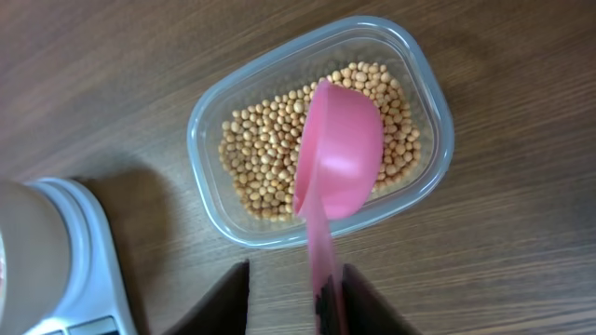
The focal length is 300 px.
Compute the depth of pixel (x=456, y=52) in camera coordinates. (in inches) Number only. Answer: 8.8
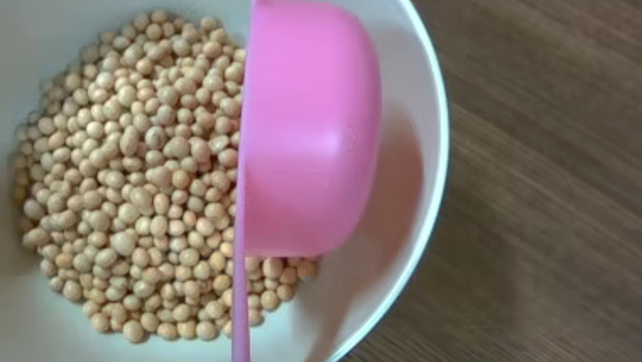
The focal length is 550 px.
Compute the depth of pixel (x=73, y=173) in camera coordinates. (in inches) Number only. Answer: 7.6
